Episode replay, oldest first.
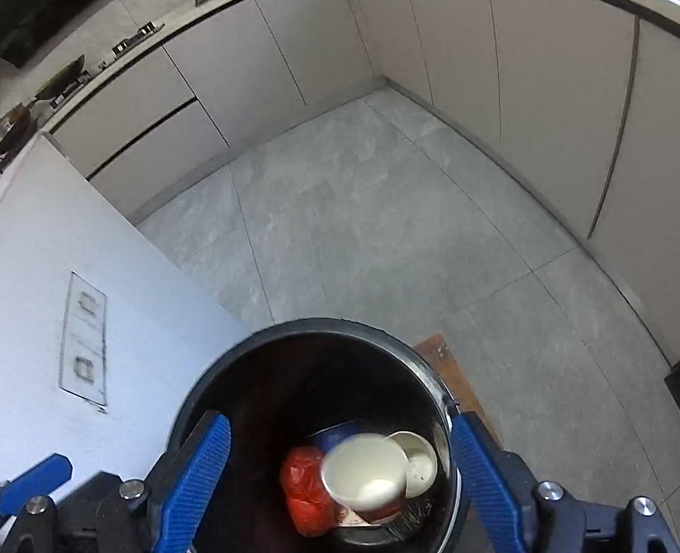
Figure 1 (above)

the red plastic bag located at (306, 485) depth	34.9 centimeters
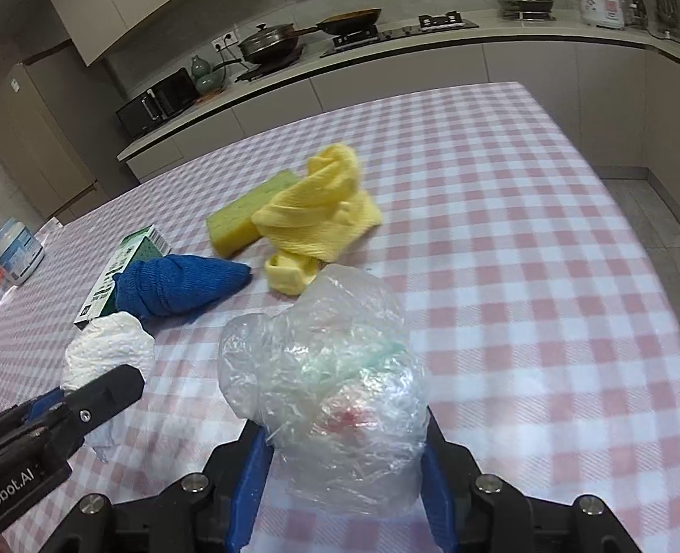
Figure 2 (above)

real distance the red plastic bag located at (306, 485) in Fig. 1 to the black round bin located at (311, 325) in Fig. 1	20.5 centimeters
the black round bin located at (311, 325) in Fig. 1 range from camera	28.2 centimeters
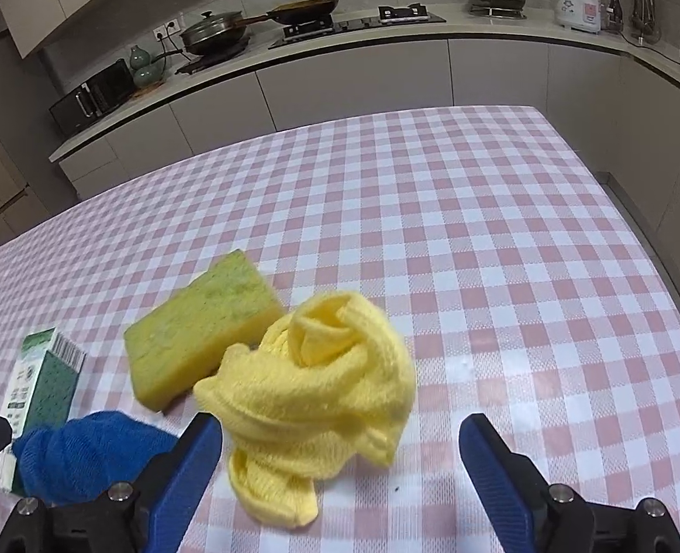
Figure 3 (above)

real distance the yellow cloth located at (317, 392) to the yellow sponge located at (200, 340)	10.5 centimeters
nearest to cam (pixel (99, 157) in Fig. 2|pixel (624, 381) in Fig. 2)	pixel (624, 381) in Fig. 2
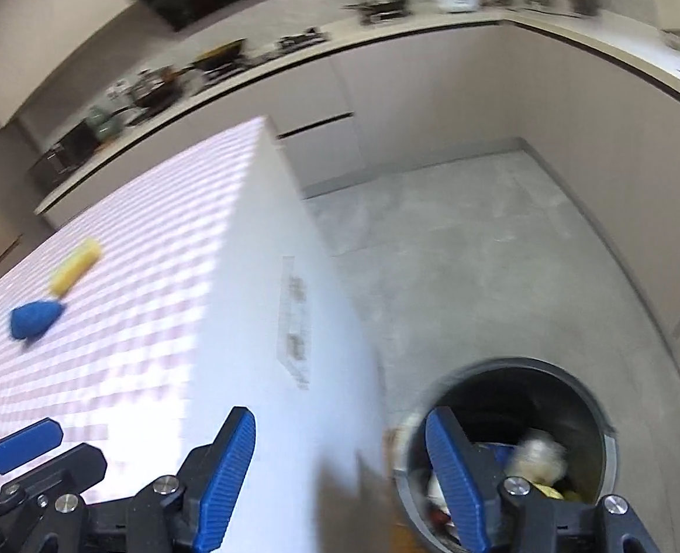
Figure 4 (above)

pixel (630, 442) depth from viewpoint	70.6 centimeters
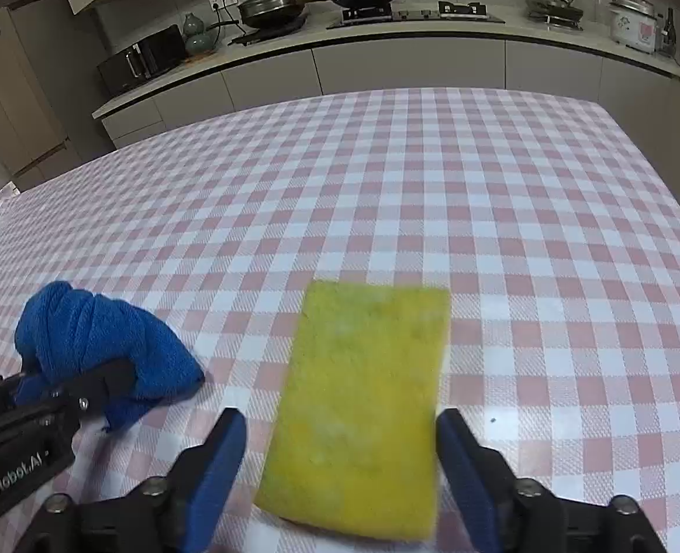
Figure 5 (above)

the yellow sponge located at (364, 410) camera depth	11.5 centimeters
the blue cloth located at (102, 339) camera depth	13.4 centimeters
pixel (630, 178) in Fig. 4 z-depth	87.1 centimeters
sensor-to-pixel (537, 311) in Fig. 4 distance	111.4 centimeters
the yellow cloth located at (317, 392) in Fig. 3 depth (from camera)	10.7 centimeters
